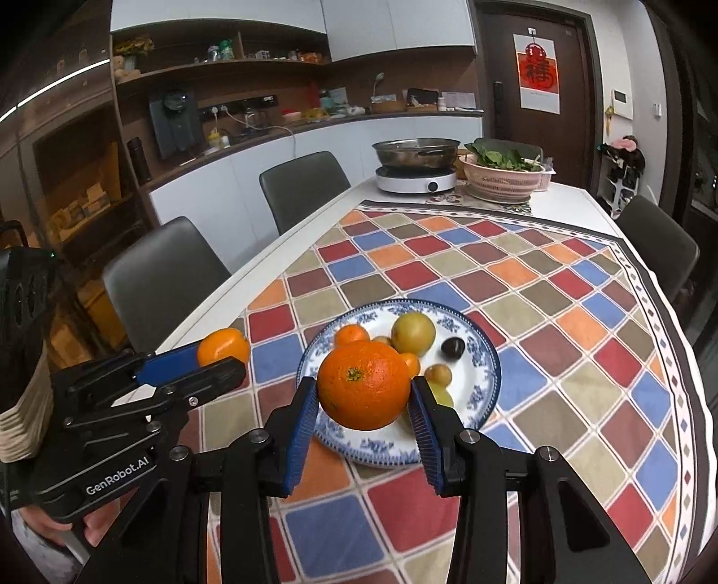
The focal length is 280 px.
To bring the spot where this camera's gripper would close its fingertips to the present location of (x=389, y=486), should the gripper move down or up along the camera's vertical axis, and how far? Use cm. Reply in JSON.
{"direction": "down", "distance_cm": 11.5}

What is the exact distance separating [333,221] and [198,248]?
46.1cm

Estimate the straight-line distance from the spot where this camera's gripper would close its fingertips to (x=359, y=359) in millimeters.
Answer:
26

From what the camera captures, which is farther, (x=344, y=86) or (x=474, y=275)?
(x=344, y=86)

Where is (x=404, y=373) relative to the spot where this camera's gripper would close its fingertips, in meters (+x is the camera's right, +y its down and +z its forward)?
(0.016, -0.010, -0.017)

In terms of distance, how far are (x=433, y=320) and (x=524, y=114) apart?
2233 mm

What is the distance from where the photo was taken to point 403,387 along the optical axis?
0.359 ft

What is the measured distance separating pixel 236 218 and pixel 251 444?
3.826ft

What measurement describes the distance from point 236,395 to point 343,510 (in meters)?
0.185

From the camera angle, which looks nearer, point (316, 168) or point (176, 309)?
point (176, 309)

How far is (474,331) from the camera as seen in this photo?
0.306 meters

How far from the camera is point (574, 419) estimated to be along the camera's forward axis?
0.206 metres

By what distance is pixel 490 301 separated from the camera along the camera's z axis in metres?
0.361

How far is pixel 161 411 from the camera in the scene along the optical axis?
0.090 m

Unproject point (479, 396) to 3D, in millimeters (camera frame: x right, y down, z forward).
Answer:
(113, 85, 244)

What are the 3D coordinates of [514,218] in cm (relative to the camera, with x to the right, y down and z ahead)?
(36.2, -21.9, 56.9)

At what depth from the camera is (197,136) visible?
3.328 ft

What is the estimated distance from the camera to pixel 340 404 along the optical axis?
10.5 centimetres

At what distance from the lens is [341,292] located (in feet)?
1.396

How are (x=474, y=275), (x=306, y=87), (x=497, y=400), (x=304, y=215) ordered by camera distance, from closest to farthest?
(x=497, y=400)
(x=474, y=275)
(x=304, y=215)
(x=306, y=87)

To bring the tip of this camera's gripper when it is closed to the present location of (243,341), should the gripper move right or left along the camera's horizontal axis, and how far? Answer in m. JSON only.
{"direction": "left", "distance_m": 0.073}

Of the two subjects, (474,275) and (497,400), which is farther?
(474,275)

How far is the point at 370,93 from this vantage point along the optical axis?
1702 millimetres

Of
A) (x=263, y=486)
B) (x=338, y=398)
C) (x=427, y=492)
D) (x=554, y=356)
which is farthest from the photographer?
(x=554, y=356)

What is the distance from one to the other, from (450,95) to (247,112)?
4.590 ft

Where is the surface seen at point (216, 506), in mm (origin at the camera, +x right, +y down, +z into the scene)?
(-142, 191, 189)

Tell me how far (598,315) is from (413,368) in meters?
0.308
